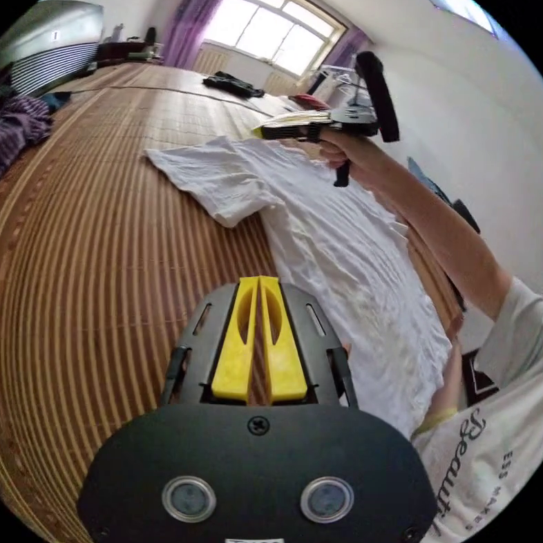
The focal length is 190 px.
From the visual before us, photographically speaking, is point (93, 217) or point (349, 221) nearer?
point (93, 217)

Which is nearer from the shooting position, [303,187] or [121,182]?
[121,182]

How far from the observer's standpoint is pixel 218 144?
16.43 inches

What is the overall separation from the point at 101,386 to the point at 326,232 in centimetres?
46.1

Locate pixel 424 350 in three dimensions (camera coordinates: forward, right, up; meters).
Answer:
(0.431, 0.445, -0.220)

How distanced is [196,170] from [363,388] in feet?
1.566

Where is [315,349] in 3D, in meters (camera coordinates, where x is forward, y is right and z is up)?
(0.076, 0.019, -0.032)

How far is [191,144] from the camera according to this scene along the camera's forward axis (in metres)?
0.368

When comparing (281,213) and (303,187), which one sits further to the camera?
(303,187)

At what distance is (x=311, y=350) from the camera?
0.076 metres

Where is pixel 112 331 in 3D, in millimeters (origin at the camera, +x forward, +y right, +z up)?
(146, -156, -58)

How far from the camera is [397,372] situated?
330mm

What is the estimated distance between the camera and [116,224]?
19.9 centimetres

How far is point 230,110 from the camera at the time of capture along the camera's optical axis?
2.027 ft

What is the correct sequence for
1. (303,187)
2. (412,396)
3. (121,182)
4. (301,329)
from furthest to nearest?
(303,187) → (412,396) → (121,182) → (301,329)

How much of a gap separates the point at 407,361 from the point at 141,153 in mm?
725

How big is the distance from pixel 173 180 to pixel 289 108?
1.583 m

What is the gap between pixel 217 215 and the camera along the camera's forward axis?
287mm

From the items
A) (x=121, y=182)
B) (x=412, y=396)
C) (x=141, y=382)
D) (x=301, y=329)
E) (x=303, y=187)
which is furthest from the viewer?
(x=303, y=187)

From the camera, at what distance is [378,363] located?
311 millimetres

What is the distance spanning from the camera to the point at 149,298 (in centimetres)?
18.3

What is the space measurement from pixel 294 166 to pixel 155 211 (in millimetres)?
439

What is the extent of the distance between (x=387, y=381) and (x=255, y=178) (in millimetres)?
486
